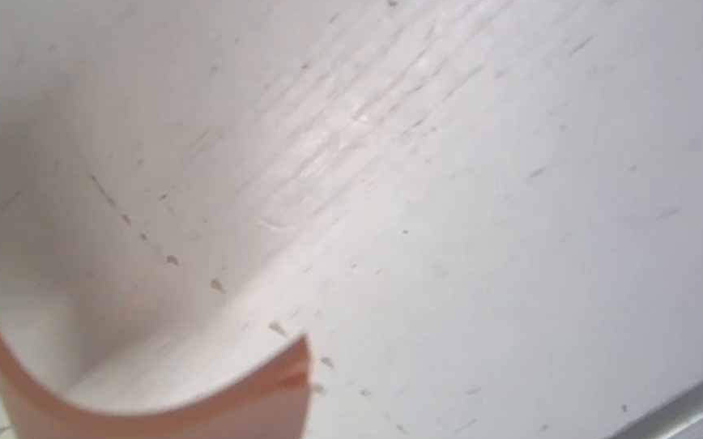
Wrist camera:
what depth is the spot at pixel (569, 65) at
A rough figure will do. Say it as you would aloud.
Thirteen centimetres
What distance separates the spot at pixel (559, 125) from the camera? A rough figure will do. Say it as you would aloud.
Thirteen centimetres
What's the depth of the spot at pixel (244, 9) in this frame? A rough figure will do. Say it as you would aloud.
Ten centimetres
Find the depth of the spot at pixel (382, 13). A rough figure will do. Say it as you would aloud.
Eleven centimetres
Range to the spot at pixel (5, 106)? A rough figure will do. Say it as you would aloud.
Nine centimetres
